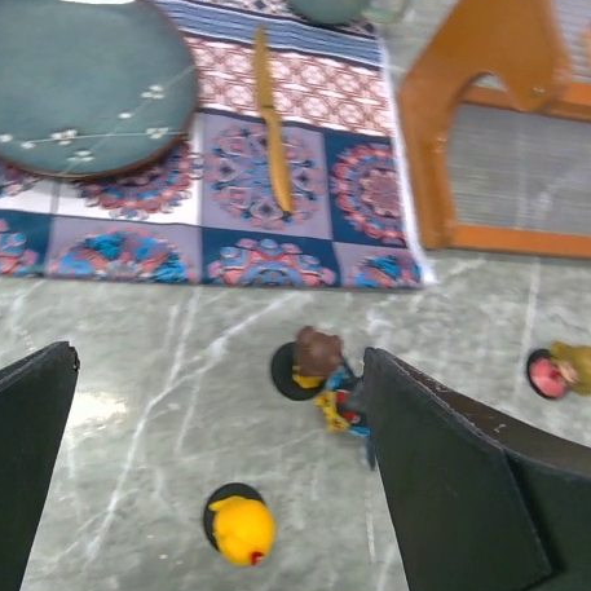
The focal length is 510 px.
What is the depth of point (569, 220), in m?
0.516
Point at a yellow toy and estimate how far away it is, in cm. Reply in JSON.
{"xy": [238, 523], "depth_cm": 30.0}
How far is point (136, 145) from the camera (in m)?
0.414
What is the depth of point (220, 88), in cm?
47.2
